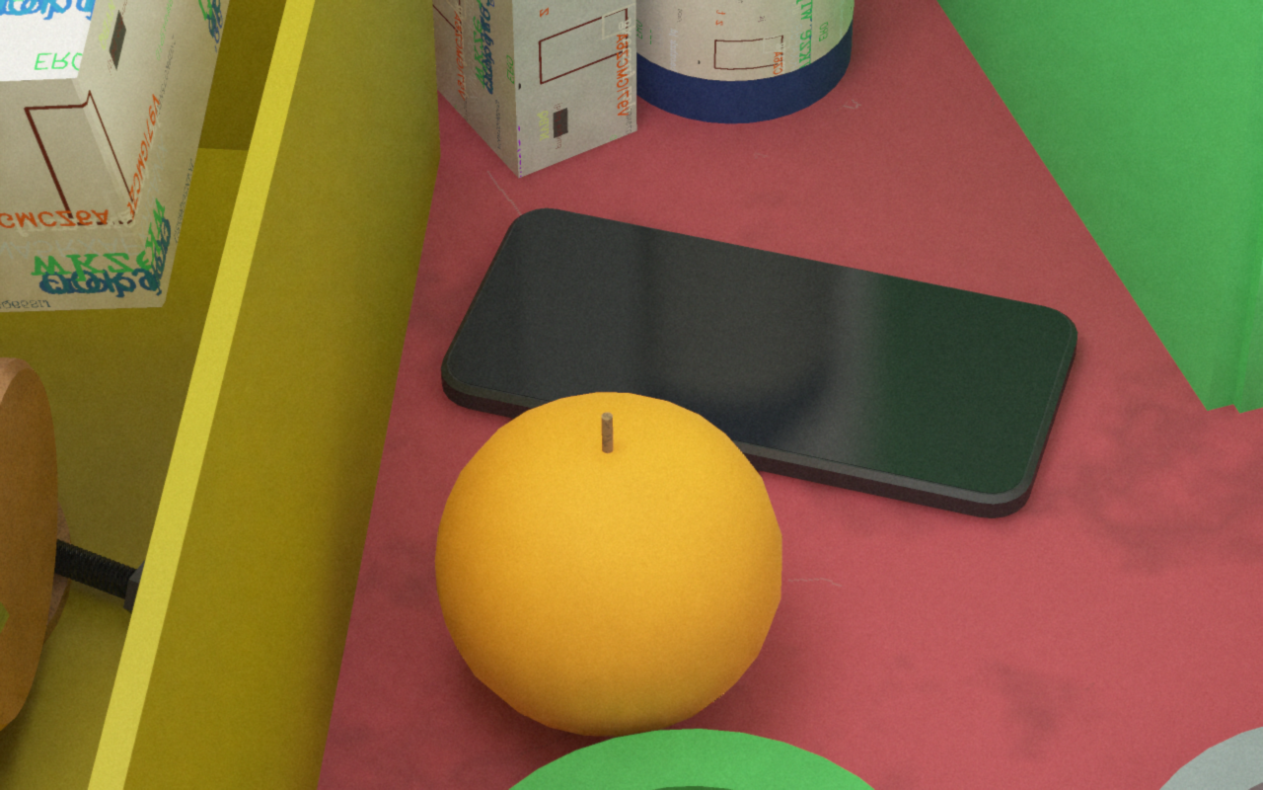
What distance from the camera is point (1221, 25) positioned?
0.873m

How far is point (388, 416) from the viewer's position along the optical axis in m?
0.934

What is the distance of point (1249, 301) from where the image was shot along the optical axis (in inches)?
35.97

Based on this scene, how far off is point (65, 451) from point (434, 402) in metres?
0.092

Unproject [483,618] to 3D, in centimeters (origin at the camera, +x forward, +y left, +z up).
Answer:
(82.5, 3.2, -4.9)

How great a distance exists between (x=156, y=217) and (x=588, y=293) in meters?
0.190

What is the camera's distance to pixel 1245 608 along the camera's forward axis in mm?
888

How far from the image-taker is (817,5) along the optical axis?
1.000 meters

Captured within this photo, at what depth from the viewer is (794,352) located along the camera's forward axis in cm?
94.1

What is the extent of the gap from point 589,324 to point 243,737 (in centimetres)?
22.9

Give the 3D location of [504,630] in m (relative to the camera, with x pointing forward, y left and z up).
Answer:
(0.822, 0.028, -0.051)

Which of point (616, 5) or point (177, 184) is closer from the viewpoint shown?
point (177, 184)

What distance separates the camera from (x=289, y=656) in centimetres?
80.0

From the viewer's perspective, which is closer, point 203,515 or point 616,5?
point 203,515

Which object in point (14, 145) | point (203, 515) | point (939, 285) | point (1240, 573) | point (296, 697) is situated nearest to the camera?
point (203, 515)

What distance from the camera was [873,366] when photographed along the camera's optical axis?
93.7cm

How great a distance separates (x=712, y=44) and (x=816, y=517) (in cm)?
15.3
